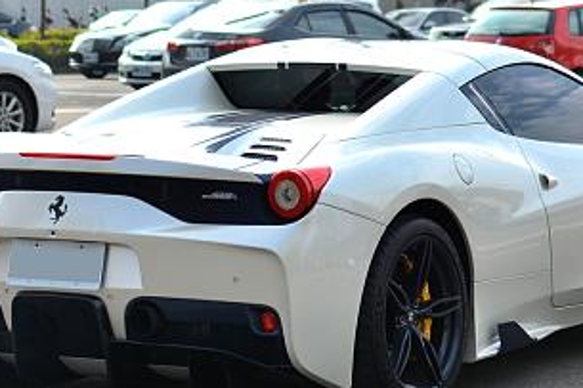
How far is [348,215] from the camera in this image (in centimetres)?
660

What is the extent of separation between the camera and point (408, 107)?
23.9ft

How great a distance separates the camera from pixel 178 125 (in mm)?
7512

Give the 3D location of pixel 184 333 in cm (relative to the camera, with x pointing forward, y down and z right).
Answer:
(654, 44, -34)

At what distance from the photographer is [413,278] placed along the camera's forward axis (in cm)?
697

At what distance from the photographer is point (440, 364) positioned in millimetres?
7059

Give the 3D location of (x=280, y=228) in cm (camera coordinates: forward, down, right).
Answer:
(646, 11, -4)

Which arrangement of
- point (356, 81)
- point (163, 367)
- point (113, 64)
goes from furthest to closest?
point (113, 64) → point (356, 81) → point (163, 367)

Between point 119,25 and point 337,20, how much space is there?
46.0 ft

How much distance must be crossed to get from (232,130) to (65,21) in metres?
54.5

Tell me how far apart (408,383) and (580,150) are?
153 centimetres

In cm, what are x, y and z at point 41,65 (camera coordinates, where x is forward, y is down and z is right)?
(1933, -120, -235)

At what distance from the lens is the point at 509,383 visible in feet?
25.0

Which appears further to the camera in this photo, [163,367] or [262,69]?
[262,69]

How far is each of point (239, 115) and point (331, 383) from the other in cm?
149

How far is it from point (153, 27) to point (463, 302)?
28066 millimetres

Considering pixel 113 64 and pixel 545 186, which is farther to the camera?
pixel 113 64

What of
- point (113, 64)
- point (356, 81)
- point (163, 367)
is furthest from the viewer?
point (113, 64)

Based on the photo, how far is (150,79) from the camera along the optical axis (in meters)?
30.5

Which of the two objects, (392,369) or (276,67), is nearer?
(392,369)

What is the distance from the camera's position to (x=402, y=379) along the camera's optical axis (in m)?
6.93

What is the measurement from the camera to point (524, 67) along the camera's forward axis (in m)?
8.12

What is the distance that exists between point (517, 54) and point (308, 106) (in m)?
0.89
